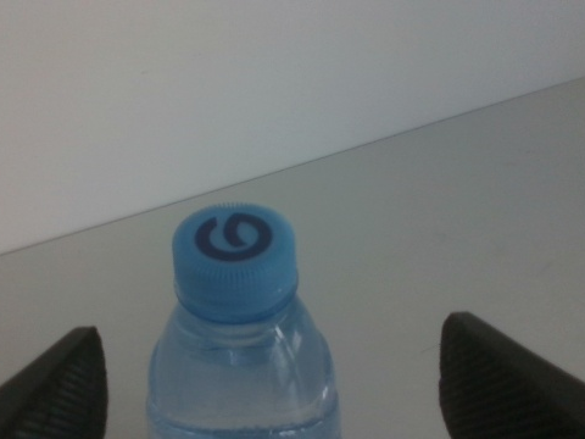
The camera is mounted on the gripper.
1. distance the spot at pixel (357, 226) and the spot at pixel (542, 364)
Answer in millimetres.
346 millimetres.
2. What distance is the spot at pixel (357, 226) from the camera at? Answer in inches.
17.4 inches.
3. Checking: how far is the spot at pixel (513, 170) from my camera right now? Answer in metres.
0.519 metres.
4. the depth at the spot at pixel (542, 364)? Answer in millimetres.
96 millimetres.
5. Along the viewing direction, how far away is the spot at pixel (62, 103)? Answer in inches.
14.0 inches.
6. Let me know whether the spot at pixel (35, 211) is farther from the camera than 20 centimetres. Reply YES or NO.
YES.
